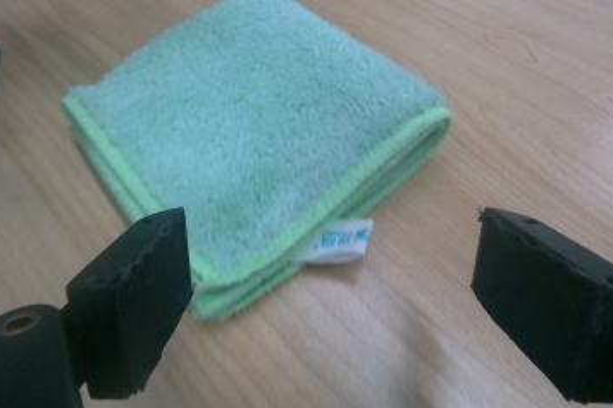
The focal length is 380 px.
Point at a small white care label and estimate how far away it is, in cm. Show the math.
Location: (336, 247)
Opposite edges: (334, 222), (334, 264)
Apparent span = 264 − 222 = 42 px
True span ≈ 1.5 cm
Distance = focal length × true span / apparent span = 380 × 1.5 / 42 = 13.6 cm
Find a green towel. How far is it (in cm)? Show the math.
Location: (255, 124)
Opposite edges: (130, 218), (371, 50)
Apparent span = √((371 − 130)² + (218 − 50)²) = 294 px
True span ≈ 12.0 cm
Distance = focal length × true span / apparent span = 380 × 12.0 / 294 = 15.5 cm
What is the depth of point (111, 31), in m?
0.22
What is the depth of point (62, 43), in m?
0.22
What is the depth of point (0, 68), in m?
0.21
